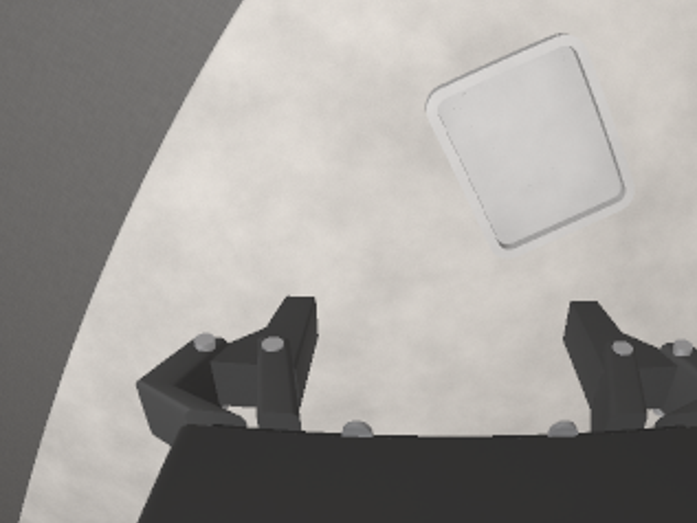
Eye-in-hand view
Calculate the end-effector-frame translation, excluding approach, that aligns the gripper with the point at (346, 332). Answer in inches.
2.0 to the left, 5.3 down
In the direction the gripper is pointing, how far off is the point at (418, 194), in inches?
7.5
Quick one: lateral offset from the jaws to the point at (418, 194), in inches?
0.1 to the left
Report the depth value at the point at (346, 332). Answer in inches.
14.5
